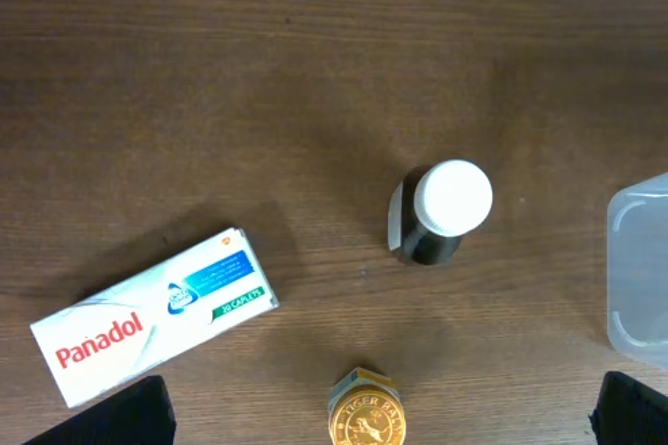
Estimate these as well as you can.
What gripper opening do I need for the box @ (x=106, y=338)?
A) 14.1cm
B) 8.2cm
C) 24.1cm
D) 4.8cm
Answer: D
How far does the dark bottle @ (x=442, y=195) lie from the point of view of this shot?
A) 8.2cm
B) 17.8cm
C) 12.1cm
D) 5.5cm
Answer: B
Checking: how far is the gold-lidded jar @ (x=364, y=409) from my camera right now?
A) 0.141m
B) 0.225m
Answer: B
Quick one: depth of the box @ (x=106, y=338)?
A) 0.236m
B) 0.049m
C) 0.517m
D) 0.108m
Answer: A
